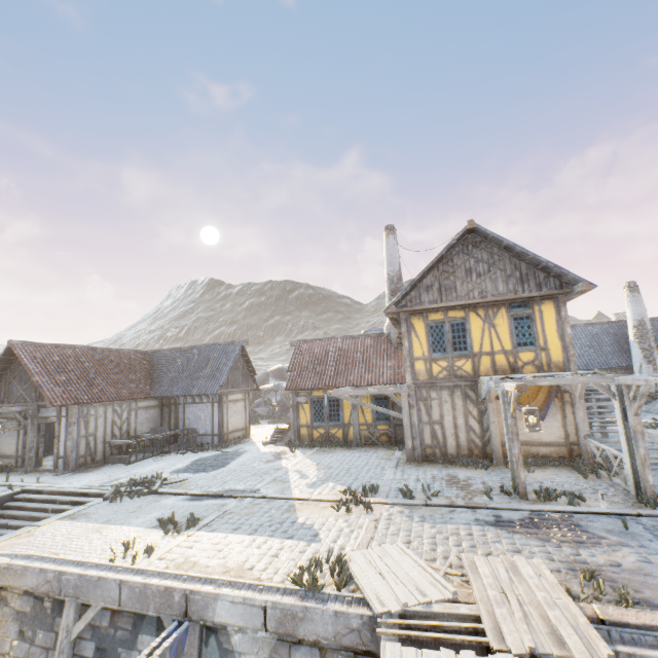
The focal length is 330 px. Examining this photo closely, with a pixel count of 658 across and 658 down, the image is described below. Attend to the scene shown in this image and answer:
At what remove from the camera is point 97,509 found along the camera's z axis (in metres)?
9.79

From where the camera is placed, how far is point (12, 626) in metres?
6.56

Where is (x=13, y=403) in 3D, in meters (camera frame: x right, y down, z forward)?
(-15.00, 3.55, 15.66)

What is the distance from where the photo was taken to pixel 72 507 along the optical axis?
36.2 feet

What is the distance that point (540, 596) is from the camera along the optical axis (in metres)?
4.50

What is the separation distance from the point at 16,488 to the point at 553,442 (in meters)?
19.8

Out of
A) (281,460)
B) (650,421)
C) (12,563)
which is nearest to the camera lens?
(12,563)

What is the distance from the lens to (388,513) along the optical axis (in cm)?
816

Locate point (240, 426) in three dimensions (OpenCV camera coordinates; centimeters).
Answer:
(-546, 596, 2019)

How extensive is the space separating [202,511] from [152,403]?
39.7ft

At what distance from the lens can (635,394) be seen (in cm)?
795

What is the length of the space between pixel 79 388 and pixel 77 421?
1621 millimetres

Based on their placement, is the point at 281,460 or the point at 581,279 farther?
the point at 281,460

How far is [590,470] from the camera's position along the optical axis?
10188 mm

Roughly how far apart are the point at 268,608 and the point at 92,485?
10.5m

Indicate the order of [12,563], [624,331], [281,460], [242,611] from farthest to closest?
1. [624,331]
2. [281,460]
3. [12,563]
4. [242,611]

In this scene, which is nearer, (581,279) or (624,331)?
(581,279)

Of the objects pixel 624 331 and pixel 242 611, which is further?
pixel 624 331

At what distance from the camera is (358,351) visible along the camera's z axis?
18.5 meters

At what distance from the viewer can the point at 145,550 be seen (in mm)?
6883

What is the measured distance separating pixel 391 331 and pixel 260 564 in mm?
13596

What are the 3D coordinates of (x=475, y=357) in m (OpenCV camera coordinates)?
(5.62, 1.08, 12.61)

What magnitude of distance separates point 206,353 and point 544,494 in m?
18.2
